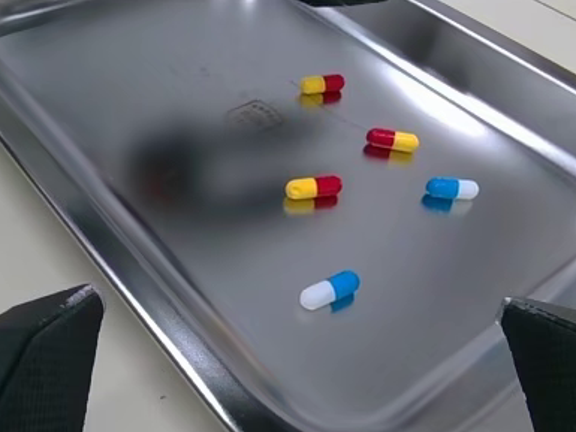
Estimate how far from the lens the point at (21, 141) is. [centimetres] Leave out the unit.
18.5
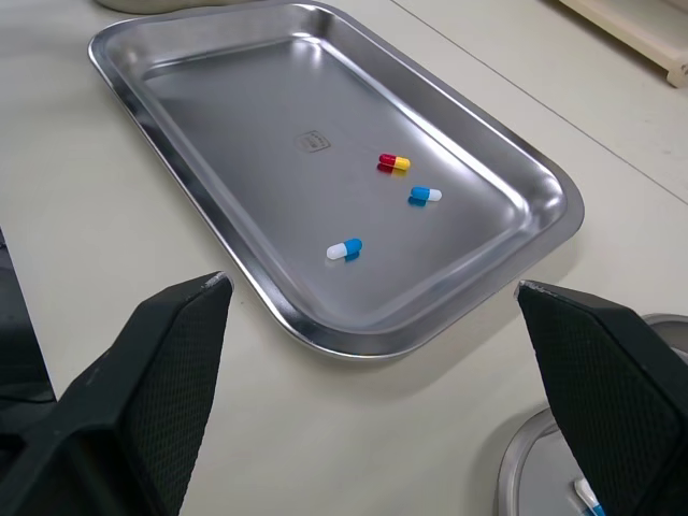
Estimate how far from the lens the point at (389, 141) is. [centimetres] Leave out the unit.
29.7
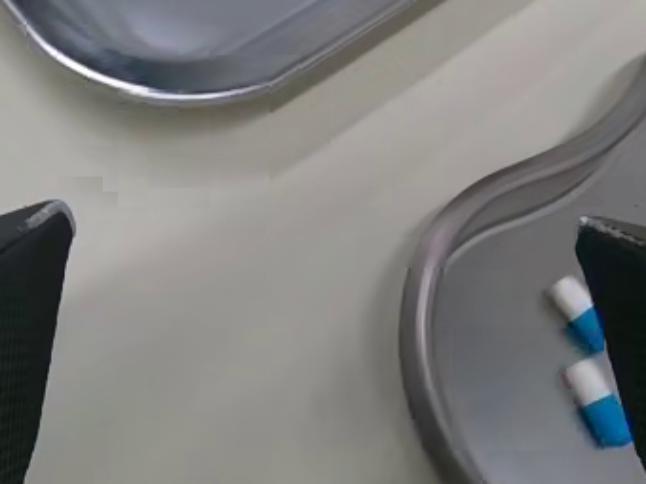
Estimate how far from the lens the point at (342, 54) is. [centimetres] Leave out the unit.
20.8
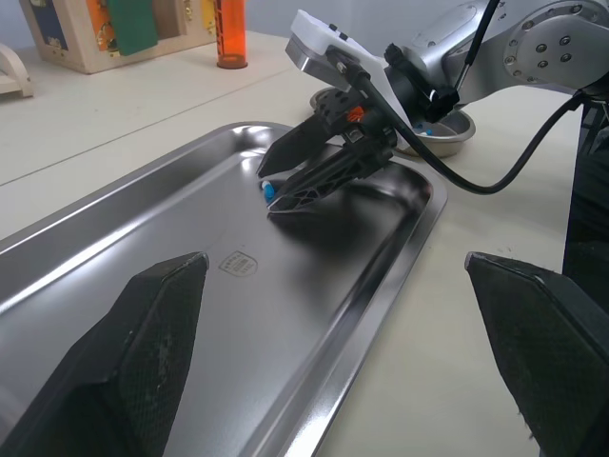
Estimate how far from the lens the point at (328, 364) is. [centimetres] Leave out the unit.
18.5
